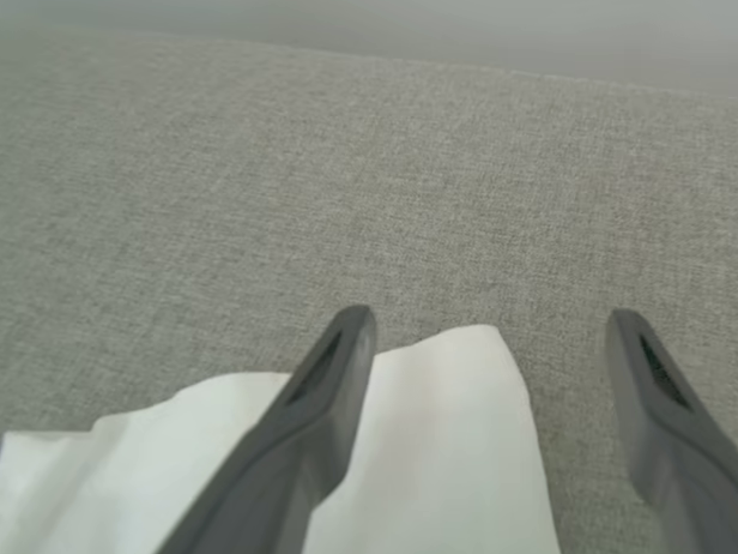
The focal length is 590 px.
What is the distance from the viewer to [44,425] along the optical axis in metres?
0.19

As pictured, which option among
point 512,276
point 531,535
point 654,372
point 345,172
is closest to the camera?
point 654,372

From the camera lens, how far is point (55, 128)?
25.0 centimetres

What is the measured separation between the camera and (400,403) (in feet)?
0.54

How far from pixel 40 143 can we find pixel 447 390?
0.19 metres

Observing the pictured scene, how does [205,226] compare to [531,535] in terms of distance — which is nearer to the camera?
[531,535]

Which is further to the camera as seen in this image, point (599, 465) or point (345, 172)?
point (345, 172)

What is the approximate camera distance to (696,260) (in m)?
0.16

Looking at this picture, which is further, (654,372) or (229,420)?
(229,420)

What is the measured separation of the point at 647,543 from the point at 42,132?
253mm

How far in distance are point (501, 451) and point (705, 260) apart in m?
0.08

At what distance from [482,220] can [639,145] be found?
0.06 m

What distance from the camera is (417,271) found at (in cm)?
18.2

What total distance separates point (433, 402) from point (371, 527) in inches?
1.33

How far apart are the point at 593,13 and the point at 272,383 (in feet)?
1.17

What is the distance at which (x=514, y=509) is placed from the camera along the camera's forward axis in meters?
0.15

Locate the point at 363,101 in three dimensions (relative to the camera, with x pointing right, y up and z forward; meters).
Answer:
(-0.002, 0.066, 0.225)

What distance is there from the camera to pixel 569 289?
0.546ft

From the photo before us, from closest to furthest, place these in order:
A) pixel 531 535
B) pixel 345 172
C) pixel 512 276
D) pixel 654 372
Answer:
pixel 654 372
pixel 531 535
pixel 512 276
pixel 345 172

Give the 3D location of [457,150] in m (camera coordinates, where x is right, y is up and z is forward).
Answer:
(0.030, 0.044, 0.202)

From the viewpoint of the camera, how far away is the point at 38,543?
17.5cm

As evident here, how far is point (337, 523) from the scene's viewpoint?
0.514 ft

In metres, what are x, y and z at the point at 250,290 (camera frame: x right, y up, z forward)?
(-0.035, -0.004, 0.193)
